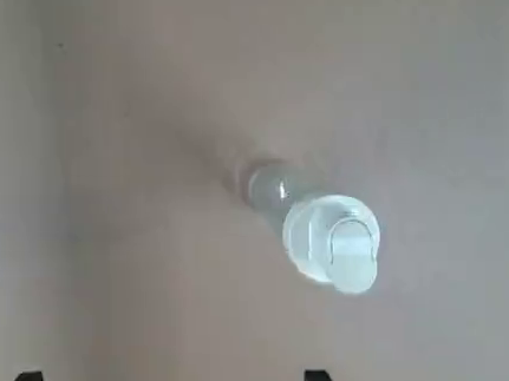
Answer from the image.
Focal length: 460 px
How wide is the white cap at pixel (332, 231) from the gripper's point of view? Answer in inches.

2.4 in

